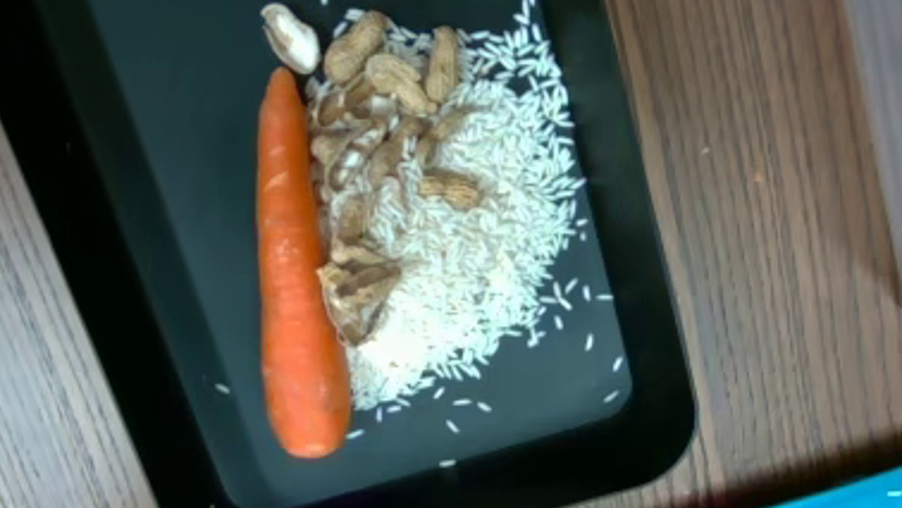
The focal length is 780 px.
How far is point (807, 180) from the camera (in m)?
0.28
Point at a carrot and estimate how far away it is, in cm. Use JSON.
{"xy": [304, 366], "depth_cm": 26.8}
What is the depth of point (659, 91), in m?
0.27
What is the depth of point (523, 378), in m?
0.30
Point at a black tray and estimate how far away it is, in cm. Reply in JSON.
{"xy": [108, 1], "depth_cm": 26.7}
